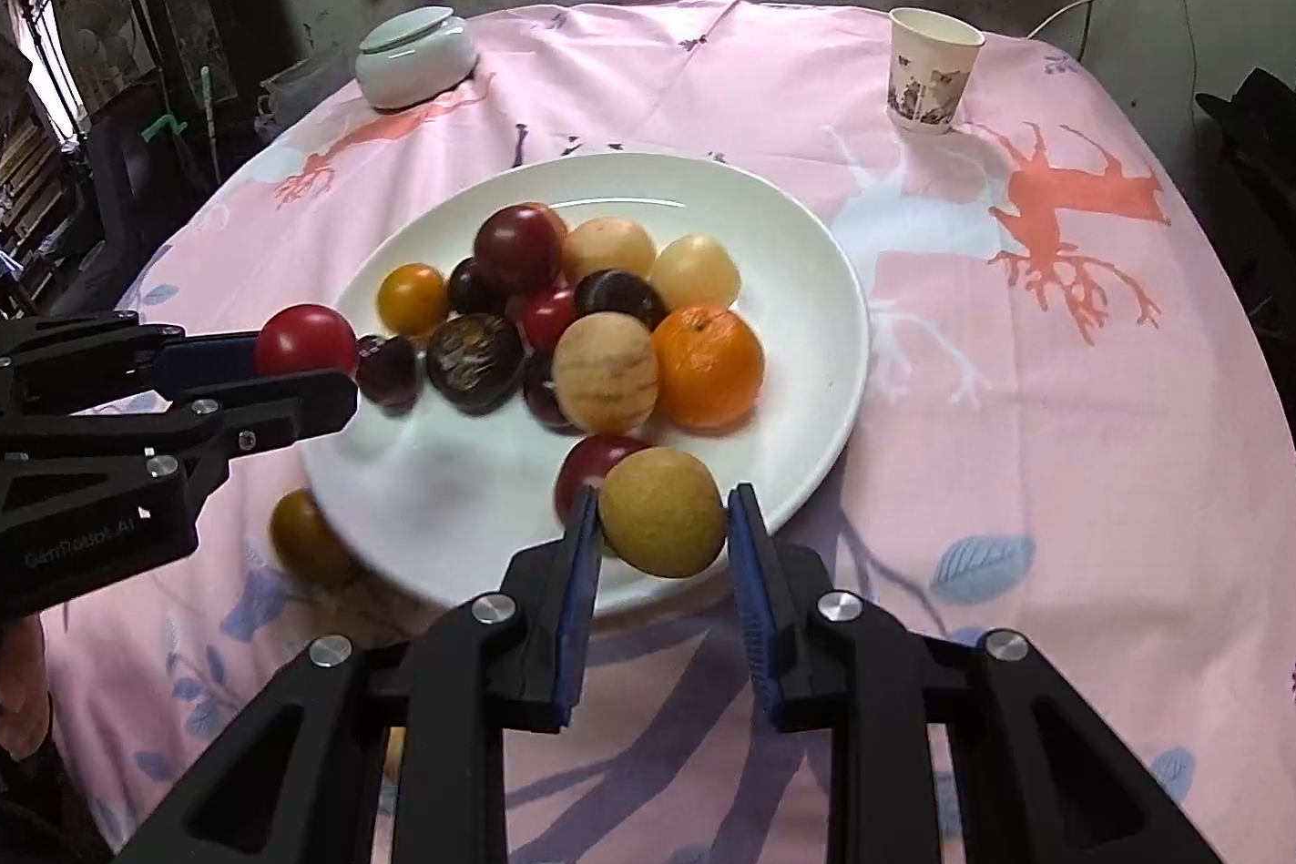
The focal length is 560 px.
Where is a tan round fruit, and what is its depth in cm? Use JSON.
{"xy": [663, 520], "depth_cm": 11.1}
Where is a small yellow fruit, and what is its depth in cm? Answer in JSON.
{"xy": [693, 269], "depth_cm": 23.7}
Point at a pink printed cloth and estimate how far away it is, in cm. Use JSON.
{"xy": [1073, 462], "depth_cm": 18.7}
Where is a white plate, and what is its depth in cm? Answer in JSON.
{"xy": [435, 495], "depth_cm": 21.3}
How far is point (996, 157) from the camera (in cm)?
32.8
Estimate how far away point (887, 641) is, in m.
0.06
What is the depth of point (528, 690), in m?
0.06
